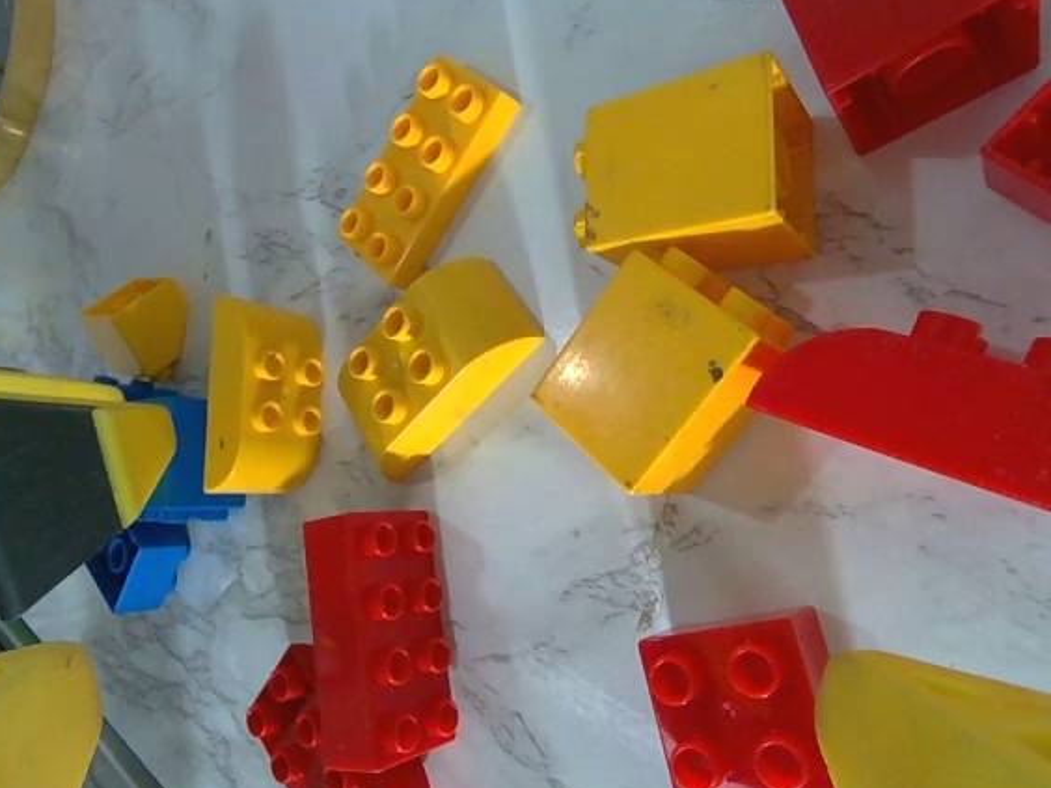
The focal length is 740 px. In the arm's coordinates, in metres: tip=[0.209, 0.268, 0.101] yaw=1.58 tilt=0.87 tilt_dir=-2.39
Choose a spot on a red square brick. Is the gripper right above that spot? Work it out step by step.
Red square brick: pixel (735, 714)
Where the gripper would land: (677, 628)
Offset right in the image ~ 0.011 m
Offset up in the image ~ -0.014 m
Image right, in the arm's axes = (cos(yaw), sin(yaw)) = (cos(1.58), sin(1.58)) = (-0.009, 1.000)
Image up, in the arm's axes = (-sin(yaw), cos(yaw)) = (-1.000, -0.009)
Move = offset right * image right + offset up * image up = 0.011 * (-0.009, 1.000) + (-0.014) * (-1.000, -0.009) = (0.014, 0.011) m
New position = tip + move = (0.209, 0.268) + (0.014, 0.011) = (0.223, 0.279) m
Length of the move = sqrt(0.014**2 + 0.011**2) = 0.018 m
Lined up (within 0.02 m)? 0.018 < 0.02, so yes
